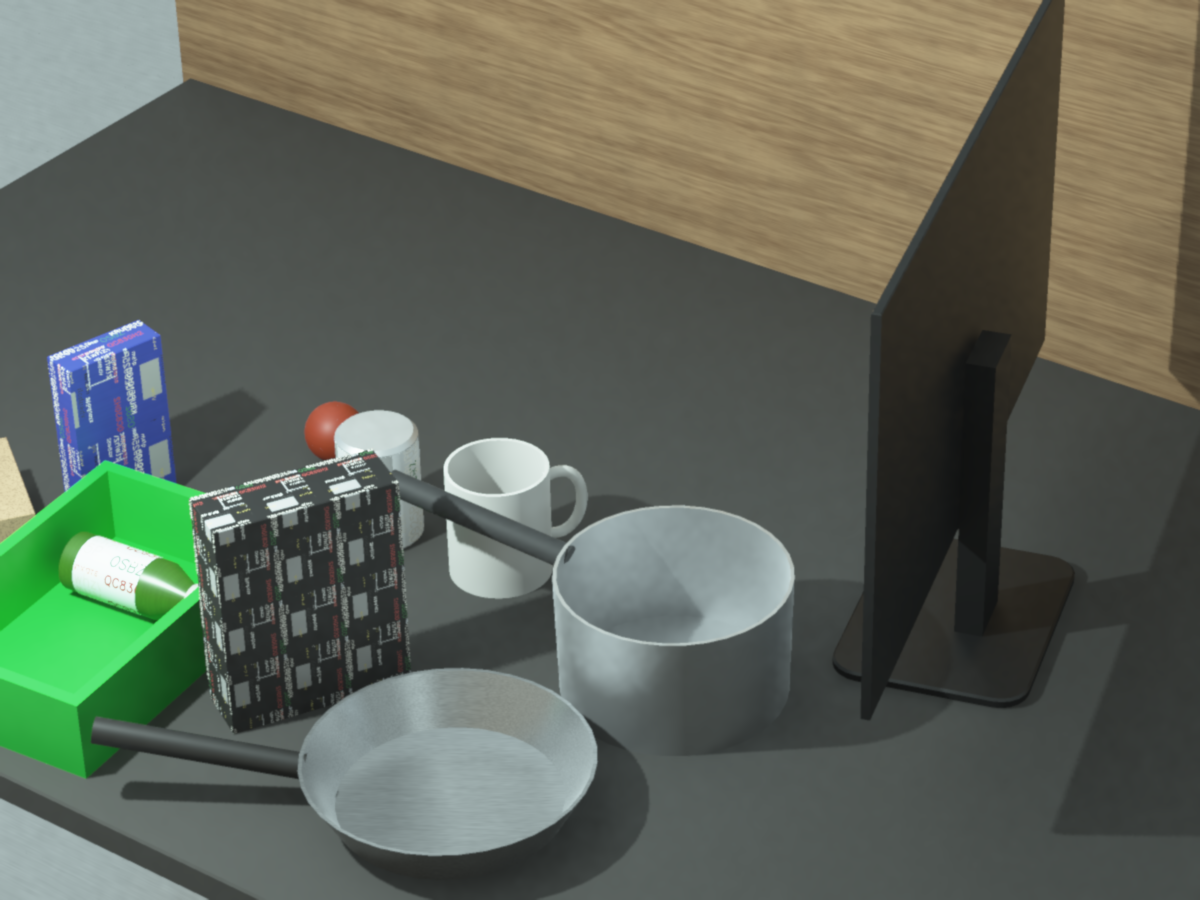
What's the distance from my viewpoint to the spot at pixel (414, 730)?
About 2.81 metres.
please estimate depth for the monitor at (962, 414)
About 2.78 metres.
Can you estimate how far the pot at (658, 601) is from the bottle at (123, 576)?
About 0.46 metres.
